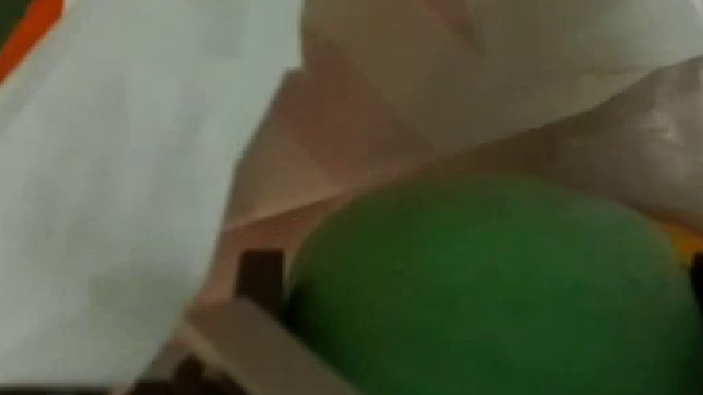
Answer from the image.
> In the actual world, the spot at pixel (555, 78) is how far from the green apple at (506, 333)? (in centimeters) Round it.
about 12cm
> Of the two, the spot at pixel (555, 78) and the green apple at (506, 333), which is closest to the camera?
the green apple at (506, 333)
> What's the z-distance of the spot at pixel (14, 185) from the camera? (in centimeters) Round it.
about 13cm
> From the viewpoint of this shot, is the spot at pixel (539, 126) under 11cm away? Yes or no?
no
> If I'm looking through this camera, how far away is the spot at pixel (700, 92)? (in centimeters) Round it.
about 24cm
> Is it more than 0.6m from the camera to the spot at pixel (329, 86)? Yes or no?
no
